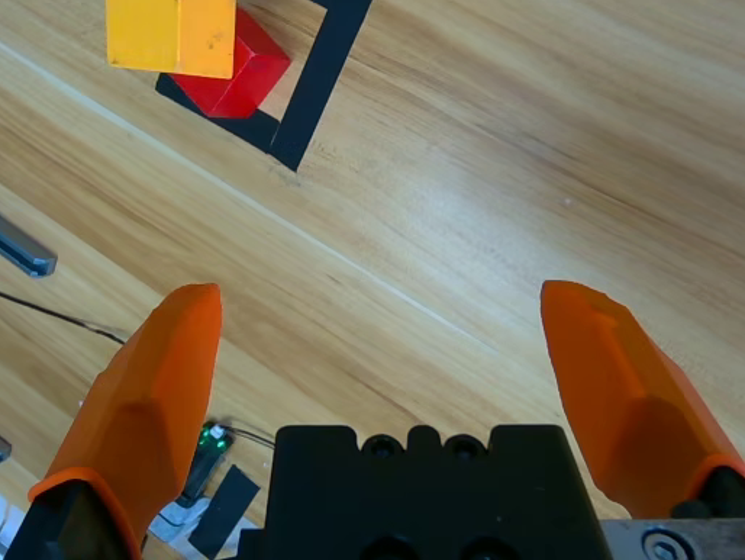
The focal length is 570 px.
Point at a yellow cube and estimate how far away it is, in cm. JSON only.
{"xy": [170, 19], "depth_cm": 22.8}
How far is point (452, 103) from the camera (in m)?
0.28
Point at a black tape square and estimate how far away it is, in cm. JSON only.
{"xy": [323, 44], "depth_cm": 29.0}
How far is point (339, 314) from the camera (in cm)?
32.7
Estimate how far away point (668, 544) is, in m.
0.07
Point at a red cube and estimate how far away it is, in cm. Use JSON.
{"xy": [236, 73], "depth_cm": 26.7}
